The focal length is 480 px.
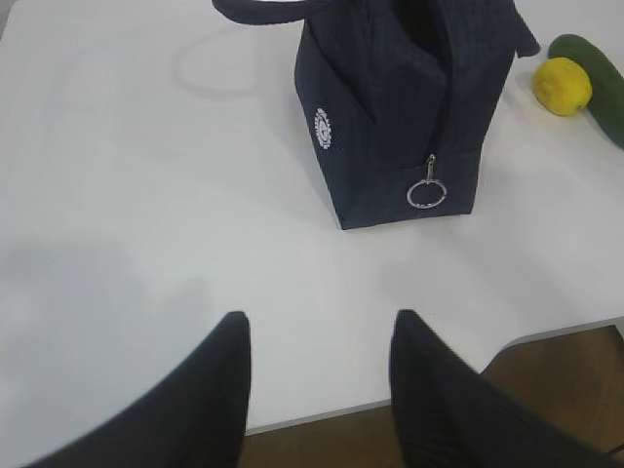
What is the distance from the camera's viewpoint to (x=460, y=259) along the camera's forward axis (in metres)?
0.419

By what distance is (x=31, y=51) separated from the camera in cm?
58.3

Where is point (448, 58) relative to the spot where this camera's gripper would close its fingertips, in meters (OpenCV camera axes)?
(0.086, -0.135, 0.192)

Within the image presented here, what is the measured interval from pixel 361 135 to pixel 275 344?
0.174 metres

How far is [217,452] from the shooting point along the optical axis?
86 millimetres

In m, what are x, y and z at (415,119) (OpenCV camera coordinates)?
(0.070, -0.067, 0.327)

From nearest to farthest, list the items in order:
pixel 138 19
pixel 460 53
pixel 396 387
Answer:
pixel 396 387, pixel 460 53, pixel 138 19

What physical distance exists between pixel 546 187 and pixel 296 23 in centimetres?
36.6

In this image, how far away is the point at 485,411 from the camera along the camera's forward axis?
0.075 meters

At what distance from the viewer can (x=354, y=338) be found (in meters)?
0.377

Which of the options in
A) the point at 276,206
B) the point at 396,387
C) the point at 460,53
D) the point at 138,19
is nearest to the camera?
the point at 396,387

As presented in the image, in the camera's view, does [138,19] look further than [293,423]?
Yes

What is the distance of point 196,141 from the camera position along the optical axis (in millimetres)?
499

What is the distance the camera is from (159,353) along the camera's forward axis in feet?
1.207

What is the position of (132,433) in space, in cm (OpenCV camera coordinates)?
(-2.6, 3.1, 6.9)

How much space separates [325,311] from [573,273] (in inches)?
8.52

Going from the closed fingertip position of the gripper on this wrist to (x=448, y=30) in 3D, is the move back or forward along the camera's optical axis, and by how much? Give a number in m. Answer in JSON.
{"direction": "forward", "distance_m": 0.191}

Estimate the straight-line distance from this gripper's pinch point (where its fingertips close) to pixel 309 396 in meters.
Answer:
0.251

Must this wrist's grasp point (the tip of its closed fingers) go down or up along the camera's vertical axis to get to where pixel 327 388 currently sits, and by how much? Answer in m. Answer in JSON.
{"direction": "down", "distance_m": 0.094}

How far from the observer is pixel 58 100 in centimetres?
53.2

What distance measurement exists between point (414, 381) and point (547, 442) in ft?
0.104

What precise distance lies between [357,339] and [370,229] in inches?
4.15

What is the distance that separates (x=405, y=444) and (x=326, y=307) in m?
0.288

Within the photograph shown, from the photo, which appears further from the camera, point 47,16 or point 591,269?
point 47,16

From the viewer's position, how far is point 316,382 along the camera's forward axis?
14.05 inches

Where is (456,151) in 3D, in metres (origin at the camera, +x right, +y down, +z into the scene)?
(0.109, -0.050, 0.363)
